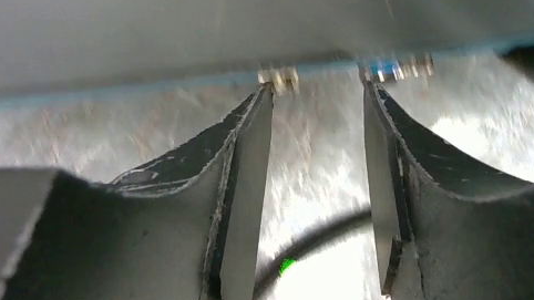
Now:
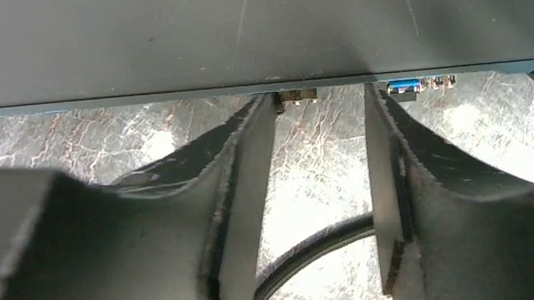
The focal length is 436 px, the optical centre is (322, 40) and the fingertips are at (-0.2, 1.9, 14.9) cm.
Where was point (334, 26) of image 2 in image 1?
[310, 11]
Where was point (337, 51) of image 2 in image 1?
[315, 35]
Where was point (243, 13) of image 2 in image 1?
[222, 1]
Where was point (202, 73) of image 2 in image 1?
[183, 58]
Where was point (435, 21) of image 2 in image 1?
[409, 4]
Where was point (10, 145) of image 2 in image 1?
out of view
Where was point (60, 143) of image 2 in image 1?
[46, 146]
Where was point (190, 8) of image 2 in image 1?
out of view
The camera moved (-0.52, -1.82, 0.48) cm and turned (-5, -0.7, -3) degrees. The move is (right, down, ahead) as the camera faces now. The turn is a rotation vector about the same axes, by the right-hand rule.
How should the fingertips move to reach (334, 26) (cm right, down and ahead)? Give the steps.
Match in image 1: (310, 11)
Lens distortion: small
Without the rotation = (310, 11) rotated by (5, 0.7, 3) degrees = (318, -28)
Disparity in y = -28 - 26 = -54 px
Pixels from centre = -28 - 40 = -68 px
Depth = (focal length × move down - pixels from centre × move ahead) / disparity = (436 × (-1.82) - (-68) × 0.48) / (-54) = (-793.52 - (-32.64)) / (-54) = -760.88 / (-54) = 14.1 cm
Right of the camera = (x - centre x) × depth / focal length = (334 - 322) × 14.1 / 436 = 0.4 cm
Down from the camera = (y - centre y) × depth / focal length = (26 - 40) × 14.1 / 436 = -0.5 cm
Offset = (right, down, depth) - fingertips = (0.4, -0.5, 14.1) - (-0.2, 1.9, 14.9) = (0.6, -2.4, -0.8) cm
Between the fingers? no
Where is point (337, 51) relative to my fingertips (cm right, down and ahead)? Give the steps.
Match in image 1: (315, 35)
Lens distortion: small
Without the rotation = (315, 35) rotated by (5, 0.7, 3) degrees = (322, -3)
Disparity in y = -3 - 51 = -54 px
Pixels from centre = -3 - 40 = -43 px
Depth = (focal length × move down - pixels from centre × move ahead) / disparity = (436 × (-1.82) - (-43) × 0.48) / (-54) = (-793.52 - (-20.64)) / (-54) = -772.88 / (-54) = 14.3 cm
Right of the camera = (x - centre x) × depth / focal length = (337 - 322) × 14.3 / 436 = 0.5 cm
Down from the camera = (y - centre y) × depth / focal length = (51 - 40) × 14.3 / 436 = 0.4 cm
Offset = (right, down, depth) - fingertips = (0.5, 0.4, 14.3) - (-0.2, 1.9, 14.9) = (0.7, -1.5, -0.6) cm
Between the fingers? maybe
